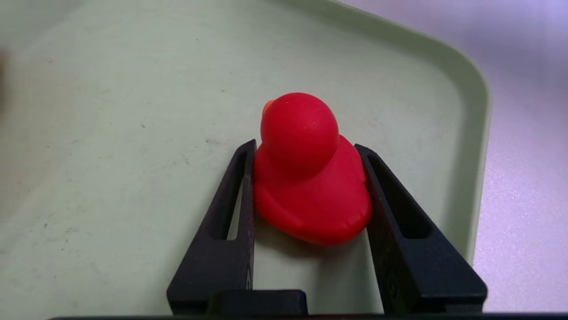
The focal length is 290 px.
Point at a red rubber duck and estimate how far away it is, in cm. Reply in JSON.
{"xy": [310, 178], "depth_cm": 10.5}
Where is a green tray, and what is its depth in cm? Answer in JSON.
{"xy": [111, 133], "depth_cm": 12.8}
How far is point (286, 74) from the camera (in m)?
0.15
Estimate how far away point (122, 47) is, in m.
0.15
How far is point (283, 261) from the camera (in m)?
0.11
